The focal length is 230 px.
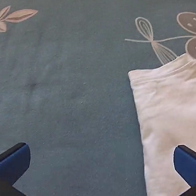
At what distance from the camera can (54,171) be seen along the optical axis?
286 mm

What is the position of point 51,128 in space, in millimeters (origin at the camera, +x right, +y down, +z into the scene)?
(-64, 42, 312)

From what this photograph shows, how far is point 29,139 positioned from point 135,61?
194mm

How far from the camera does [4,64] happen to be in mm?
368

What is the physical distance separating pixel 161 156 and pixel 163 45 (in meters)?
0.184

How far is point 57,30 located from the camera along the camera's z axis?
388 millimetres

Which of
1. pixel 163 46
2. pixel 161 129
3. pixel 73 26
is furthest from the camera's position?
pixel 73 26

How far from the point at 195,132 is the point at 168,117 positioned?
4.1 cm

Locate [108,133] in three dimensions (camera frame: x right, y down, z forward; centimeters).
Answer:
(1.3, 4.7, 30.2)

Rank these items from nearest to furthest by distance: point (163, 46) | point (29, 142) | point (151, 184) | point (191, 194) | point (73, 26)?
point (191, 194) < point (151, 184) < point (29, 142) < point (163, 46) < point (73, 26)

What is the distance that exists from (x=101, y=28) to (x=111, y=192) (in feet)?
0.857

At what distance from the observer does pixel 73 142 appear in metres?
0.301

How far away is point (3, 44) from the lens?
38.8 centimetres

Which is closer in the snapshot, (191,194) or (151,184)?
(191,194)

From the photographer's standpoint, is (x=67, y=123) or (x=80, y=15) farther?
(x=80, y=15)

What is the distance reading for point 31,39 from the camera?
38.6cm

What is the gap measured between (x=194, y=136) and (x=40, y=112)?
0.697 ft

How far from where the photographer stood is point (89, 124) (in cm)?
31.0

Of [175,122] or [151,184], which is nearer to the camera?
[151,184]

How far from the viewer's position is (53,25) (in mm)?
394

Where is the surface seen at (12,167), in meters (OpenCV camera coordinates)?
(-0.042, 0.034, 0.106)

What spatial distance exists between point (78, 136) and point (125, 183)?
0.285 ft

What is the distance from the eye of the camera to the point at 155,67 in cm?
34.0
